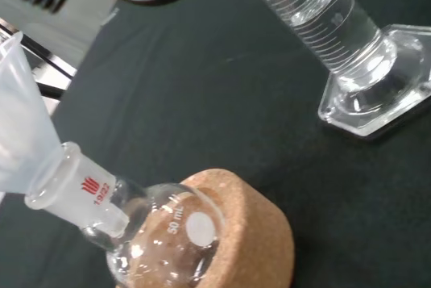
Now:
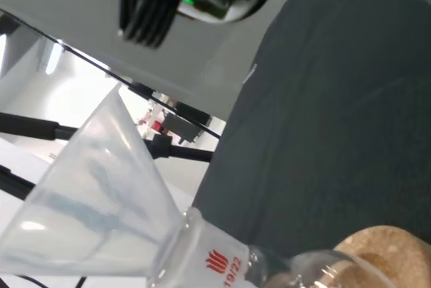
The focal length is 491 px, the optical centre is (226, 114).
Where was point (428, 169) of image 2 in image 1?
[256, 130]
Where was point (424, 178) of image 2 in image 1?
[252, 137]
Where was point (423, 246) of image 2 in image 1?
[243, 184]
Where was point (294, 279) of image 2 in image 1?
[148, 202]
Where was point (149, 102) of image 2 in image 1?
out of view
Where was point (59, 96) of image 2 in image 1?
out of view
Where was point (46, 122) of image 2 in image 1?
out of view
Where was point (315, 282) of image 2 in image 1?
[162, 206]
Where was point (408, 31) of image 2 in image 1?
[259, 14]
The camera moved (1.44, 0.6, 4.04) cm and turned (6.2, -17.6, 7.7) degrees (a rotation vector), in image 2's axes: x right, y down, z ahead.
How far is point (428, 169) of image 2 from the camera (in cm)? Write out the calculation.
In image 1: (256, 130)
Lens distortion: small
Without the rotation = (256, 130) rotated by (-6.2, 17.6, -7.7) degrees = (422, 172)
Disparity in x = 422 − 428 = -6 px, too small to triangulate
Estimated depth ≈ 21.5 cm
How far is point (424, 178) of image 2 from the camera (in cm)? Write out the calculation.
In image 1: (252, 137)
Lens distortion: small
Without the rotation = (252, 137) rotated by (-6.2, 17.6, -7.7) degrees = (419, 180)
Disparity in x = 419 − 424 = -5 px, too small to triangulate
Estimated depth ≈ 21.2 cm
